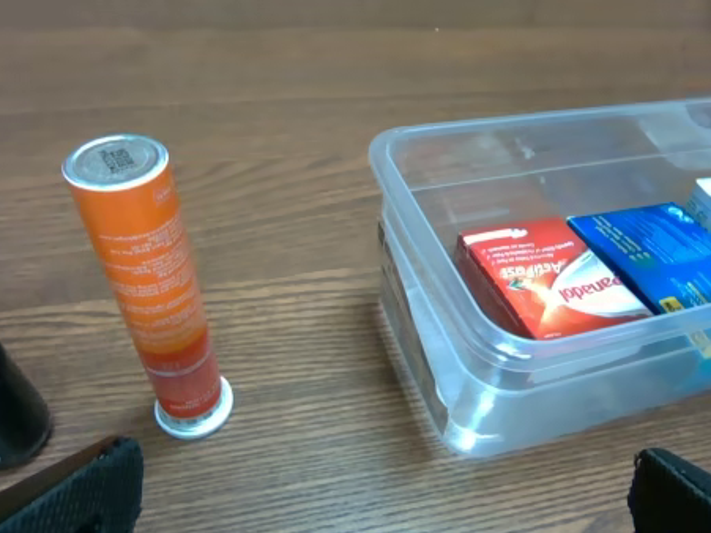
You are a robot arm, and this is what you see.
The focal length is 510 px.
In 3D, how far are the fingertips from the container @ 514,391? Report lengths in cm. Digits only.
10.2
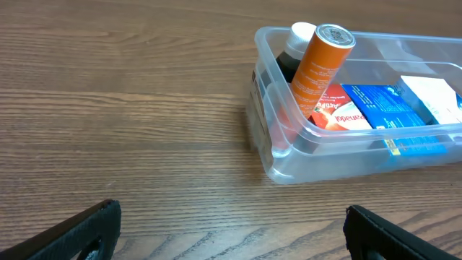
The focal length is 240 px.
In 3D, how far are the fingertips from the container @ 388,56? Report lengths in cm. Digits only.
29.1
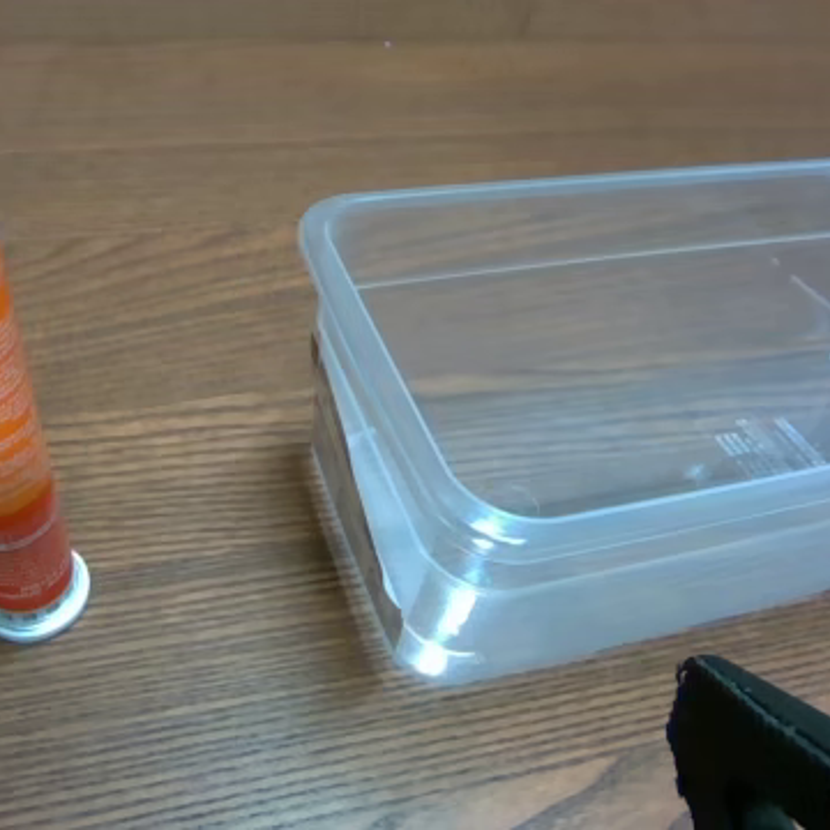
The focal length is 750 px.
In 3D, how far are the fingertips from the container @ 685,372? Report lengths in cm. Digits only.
30.8
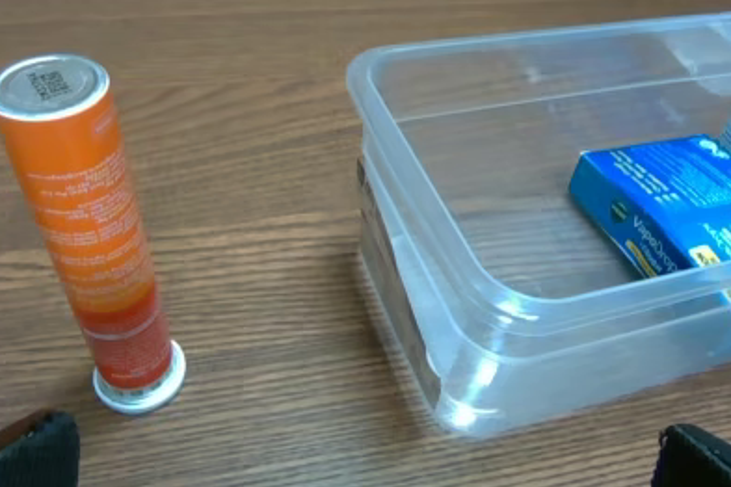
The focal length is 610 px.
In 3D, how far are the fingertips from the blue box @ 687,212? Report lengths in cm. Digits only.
24.2
